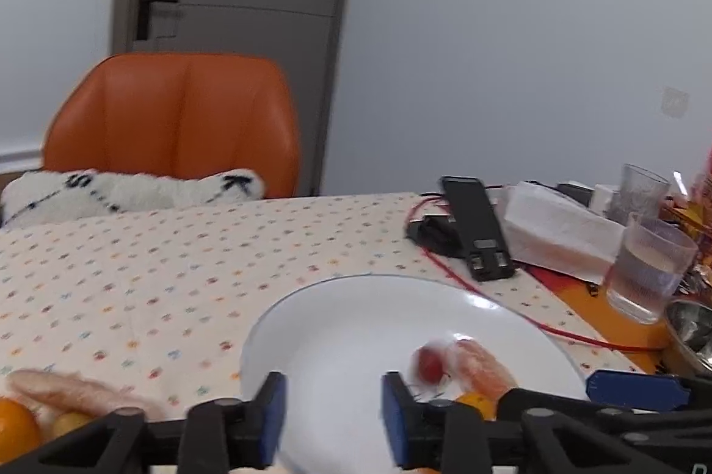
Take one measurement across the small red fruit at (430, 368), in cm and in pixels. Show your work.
True size ≈ 2.5 cm
Opposite edges: (425, 345), (434, 385)
Apparent size = √((434 − 425)² + (385 − 345)²) = 41 px
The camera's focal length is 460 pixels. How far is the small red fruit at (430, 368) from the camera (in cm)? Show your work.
Depth = focal length × true size / apparent size = 460 × 2.5 / 41 = 28.0 cm
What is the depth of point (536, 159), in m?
0.976
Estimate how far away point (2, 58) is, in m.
1.115
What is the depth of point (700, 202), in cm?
56.5
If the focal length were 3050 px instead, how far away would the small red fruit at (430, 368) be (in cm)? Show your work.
Depth = focal length × true size / apparent size = 3050 × 2.5 / 41 = 186.0 cm
